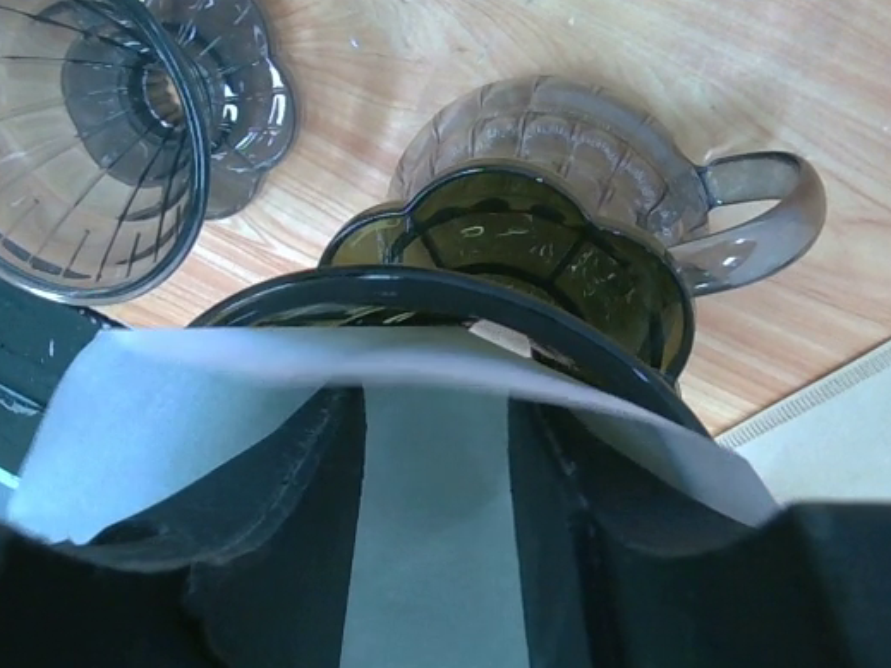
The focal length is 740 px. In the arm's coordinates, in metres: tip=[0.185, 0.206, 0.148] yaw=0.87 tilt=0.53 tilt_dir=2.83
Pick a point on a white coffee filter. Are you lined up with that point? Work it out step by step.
White coffee filter: at (181, 416)
Spot straight below the gripper: (505, 210)
Offset right in the picture ≈ -0.017 m
Offset up in the picture ≈ 0.023 m (as if seen from straight overhead; perspective puts the point's pixel below the landing spot)
Picture right, in the arm's axes = (cos(yaw), sin(yaw)) = (cos(0.87), sin(0.87)) = (0.645, 0.764)
Picture up, in the arm's axes = (-sin(yaw), cos(yaw)) = (-0.764, 0.645)
Move = offset right × picture right + offset up × picture up = -0.017 × (0.645, 0.764) + 0.023 × (-0.764, 0.645) = (-0.029, 0.002) m
New position = tip + move = (0.185, 0.206) + (-0.029, 0.002) = (0.156, 0.208) m
Length of the move = √((-0.029)² + 0.002²) = 0.029 m
Lined up (within 0.02 m)? 0.029 ≥ 0.02, so no
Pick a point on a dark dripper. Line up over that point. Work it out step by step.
Dark dripper: at (522, 244)
Spot straight below the gripper: (505, 210)
Offset right in the picture ≈ 0.019 m
Offset up in the picture ≈ 0.021 m (as if seen from straight overhead; perspective puts the point's pixel below the landing spot)
Picture right, in the arm's axes = (cos(yaw), sin(yaw)) = (cos(0.87), sin(0.87)) = (0.645, 0.764)
Picture up, in the arm's axes = (-sin(yaw), cos(yaw)) = (-0.764, 0.645)
Move = offset right × picture right + offset up × picture up = 0.019 × (0.645, 0.764) + 0.021 × (-0.764, 0.645) = (-0.004, 0.028) m
New position = tip + move = (0.185, 0.206) + (-0.004, 0.028) = (0.181, 0.234) m
Length of the move = √((-0.004)² + 0.028²) = 0.028 m
Lined up before moving (within 0.02 m)? 0.028 ≥ 0.02, so no
